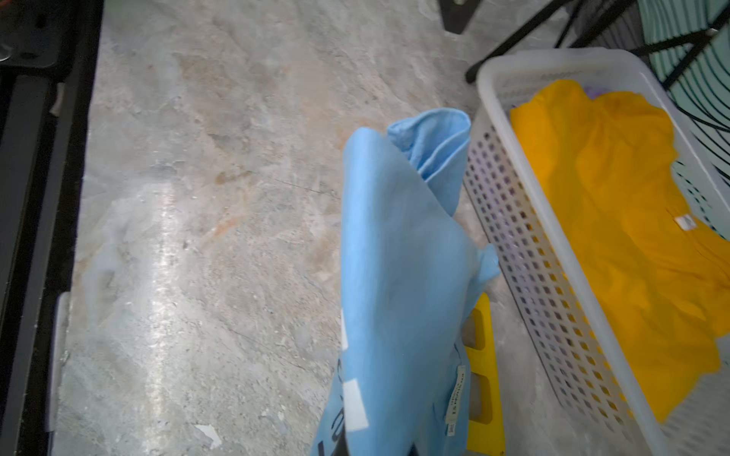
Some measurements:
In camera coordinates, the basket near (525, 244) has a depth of 24.3 centimetres.
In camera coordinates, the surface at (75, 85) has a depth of 20.0 centimetres.
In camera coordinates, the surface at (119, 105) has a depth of 20.5 centimetres.
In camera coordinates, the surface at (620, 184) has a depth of 25.9 centimetres.
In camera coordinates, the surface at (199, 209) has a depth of 20.8 centimetres.
